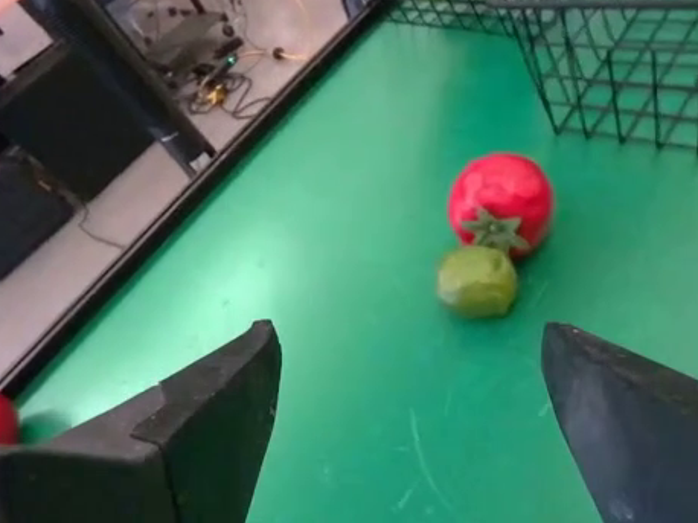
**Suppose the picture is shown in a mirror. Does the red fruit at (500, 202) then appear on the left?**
yes

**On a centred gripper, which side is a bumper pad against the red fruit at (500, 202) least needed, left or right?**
left

